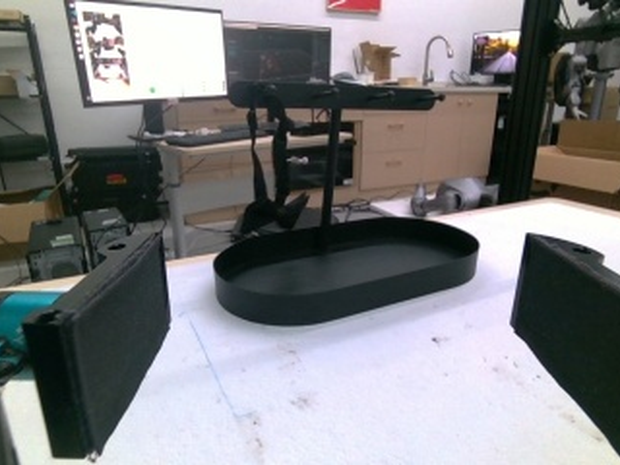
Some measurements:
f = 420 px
1. how far is it the point at 589,84 to the horizontal bar at 334,93
3.72 meters
2. From where the camera is, is the point at 589,84 the more distant one compared to the horizontal bar at 334,93? Write 1 for yes and 0 for no.
1
3. Tell me the distance from the camera to the thin post at 330,175.
0.48 meters
4. Give me the depth of the point at 355,421.
0.26 meters
5. Now find how far the point at 355,421 is from the thin post at 330,175.
0.29 meters
6. Okay, how far behind the point at 128,204 does the point at 588,88 sit?
0.61 meters
7. Depth reading at the point at 80,260?
1.40 meters
